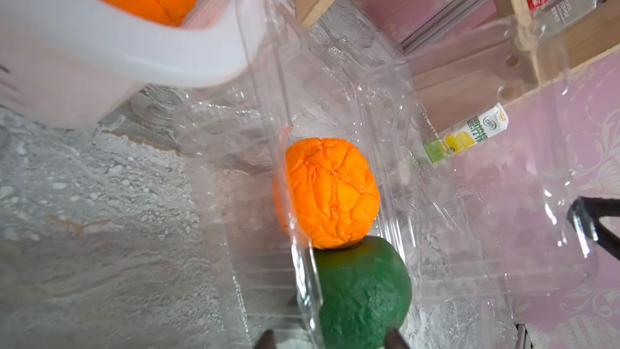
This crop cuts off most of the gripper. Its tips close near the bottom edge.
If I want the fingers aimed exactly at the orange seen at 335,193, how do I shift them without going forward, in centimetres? Right 0.2 cm, then up 2.3 cm
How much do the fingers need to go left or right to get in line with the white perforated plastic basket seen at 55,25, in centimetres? Left 4.9 cm
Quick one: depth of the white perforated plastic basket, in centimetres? 4.6 cm
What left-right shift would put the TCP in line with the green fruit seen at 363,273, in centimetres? Right 1.7 cm
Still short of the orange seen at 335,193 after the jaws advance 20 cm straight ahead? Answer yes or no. No
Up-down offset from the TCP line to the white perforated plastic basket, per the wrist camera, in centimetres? Up 9.2 cm
